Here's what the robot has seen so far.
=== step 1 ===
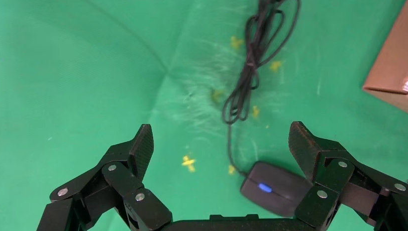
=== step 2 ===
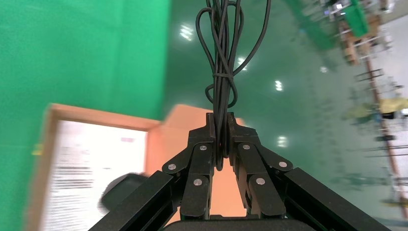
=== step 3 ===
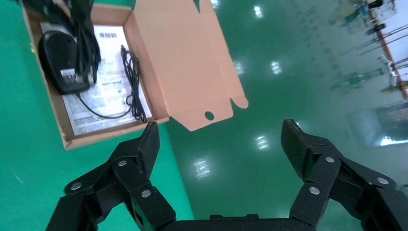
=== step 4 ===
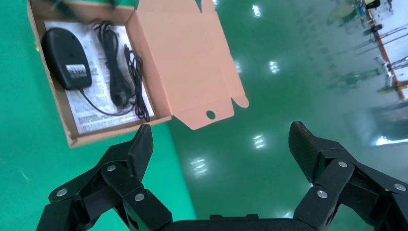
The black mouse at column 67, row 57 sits 37 centimetres from the camera.
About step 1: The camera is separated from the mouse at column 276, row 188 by 28 centimetres.
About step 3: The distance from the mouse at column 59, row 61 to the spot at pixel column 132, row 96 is 14 centimetres.
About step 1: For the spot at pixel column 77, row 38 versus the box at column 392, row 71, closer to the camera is the spot at pixel column 77, row 38.
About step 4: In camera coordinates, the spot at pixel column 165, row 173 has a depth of 45 centimetres.
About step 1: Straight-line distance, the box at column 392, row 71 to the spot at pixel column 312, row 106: 10 centimetres.
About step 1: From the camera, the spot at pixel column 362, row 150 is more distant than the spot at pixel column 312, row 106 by 5 centimetres.
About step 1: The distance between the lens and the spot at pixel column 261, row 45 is 23 centimetres.
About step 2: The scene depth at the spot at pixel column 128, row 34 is 46 centimetres.
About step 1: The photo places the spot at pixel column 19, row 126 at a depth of 20 centimetres.
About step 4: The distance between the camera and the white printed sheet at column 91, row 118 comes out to 39 centimetres.
